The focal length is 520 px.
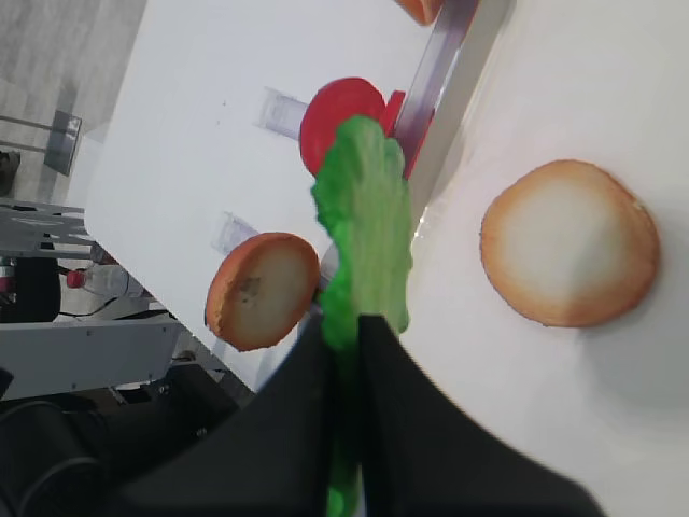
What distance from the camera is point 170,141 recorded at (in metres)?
0.590

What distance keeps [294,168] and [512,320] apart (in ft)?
0.766

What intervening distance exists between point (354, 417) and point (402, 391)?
2.9cm

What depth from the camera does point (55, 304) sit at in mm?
1553

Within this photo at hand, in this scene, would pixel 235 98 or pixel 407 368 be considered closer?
pixel 407 368

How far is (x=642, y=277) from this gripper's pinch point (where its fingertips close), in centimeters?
22.3

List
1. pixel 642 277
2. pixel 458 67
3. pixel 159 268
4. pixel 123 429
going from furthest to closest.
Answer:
pixel 159 268 > pixel 123 429 > pixel 458 67 > pixel 642 277

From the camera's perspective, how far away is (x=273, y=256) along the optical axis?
0.383m

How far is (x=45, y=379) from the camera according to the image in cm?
90.0

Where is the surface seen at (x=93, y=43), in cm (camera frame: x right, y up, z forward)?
(-122.5, 95.5, 255.2)

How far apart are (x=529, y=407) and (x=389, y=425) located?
11.27 inches

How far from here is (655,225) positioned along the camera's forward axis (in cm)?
29.5

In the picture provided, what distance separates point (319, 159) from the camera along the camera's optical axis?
35.6 centimetres

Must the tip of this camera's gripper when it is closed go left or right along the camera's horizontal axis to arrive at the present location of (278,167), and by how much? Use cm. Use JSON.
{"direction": "left", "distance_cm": 6.3}

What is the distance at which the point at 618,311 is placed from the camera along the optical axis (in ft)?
0.945

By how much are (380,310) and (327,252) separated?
0.975ft

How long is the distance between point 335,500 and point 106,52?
277.1 cm

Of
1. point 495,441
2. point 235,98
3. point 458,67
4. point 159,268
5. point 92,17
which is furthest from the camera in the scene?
point 92,17

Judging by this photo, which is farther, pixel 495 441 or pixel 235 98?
pixel 235 98

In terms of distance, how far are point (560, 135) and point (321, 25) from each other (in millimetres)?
240

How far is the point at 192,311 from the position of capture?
0.541 meters

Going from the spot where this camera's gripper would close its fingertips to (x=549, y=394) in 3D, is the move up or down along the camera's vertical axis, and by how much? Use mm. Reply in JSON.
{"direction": "down", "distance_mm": 67}

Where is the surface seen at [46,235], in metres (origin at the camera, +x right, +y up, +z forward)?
(-0.872, 0.020, 1.537)

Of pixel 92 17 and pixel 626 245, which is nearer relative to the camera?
pixel 626 245

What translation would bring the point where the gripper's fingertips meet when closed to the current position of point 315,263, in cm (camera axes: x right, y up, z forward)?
(-2.5, 0.8, 29.9)

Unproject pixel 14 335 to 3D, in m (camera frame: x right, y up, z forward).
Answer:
(-0.528, -0.148, 0.841)

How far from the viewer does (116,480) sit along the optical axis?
0.411 m
